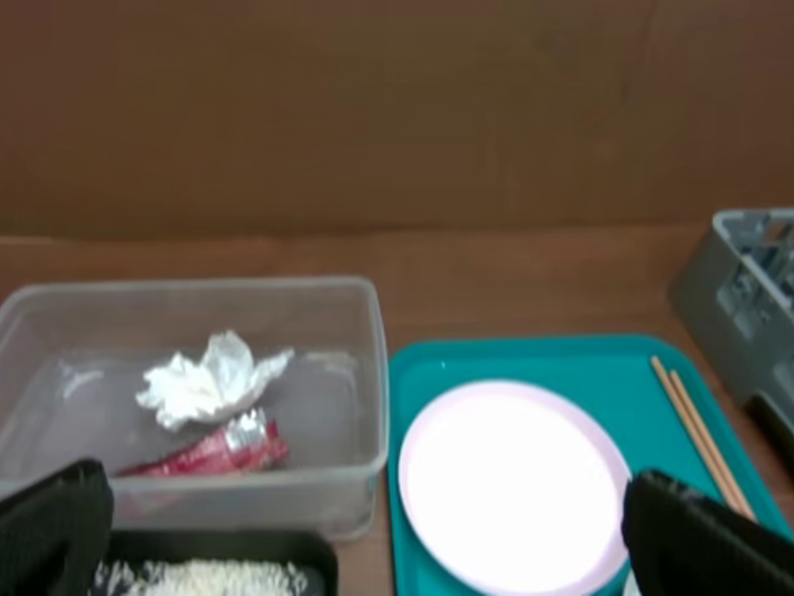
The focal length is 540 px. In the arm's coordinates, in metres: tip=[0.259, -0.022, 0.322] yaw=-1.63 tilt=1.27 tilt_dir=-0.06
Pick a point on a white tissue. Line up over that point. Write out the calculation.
White tissue: at (205, 389)
Where the gripper would land: below the image
Offset right in the image ≈ -0.132 m
Offset up in the image ≈ 0.232 m
Image right, in the arm's axes = (cos(yaw), sin(yaw)) = (cos(-1.63), sin(-1.63)) = (-0.059, -0.998)
Image up, in the arm's axes = (-sin(yaw), cos(yaw)) = (0.998, -0.059)
Move = offset right * image right + offset up * image up = -0.132 * (-0.059, -0.998) + 0.232 * (0.998, -0.059) = (0.239, 0.118) m
Goal = tip + move = (0.259, -0.022) + (0.239, 0.118) = (0.498, 0.096) m
Length of the move = sqrt(0.239^2 + 0.118^2) = 0.267 m
Already lined up (within 0.02 m)? 0.267 >= 0.02, so no
